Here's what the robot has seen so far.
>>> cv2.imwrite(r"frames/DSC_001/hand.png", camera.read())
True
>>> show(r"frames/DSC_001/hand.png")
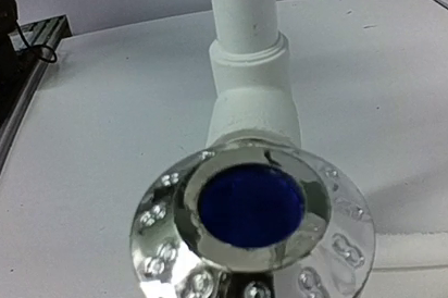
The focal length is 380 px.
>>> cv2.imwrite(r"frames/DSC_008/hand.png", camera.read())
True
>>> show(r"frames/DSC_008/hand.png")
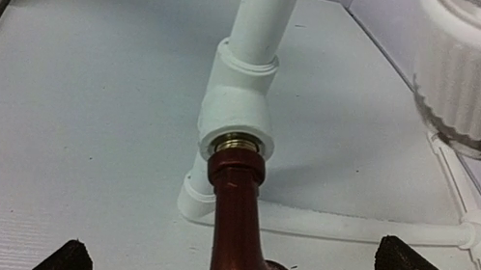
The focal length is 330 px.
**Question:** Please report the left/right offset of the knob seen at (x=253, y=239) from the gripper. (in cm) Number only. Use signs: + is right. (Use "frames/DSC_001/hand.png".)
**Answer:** -0.3

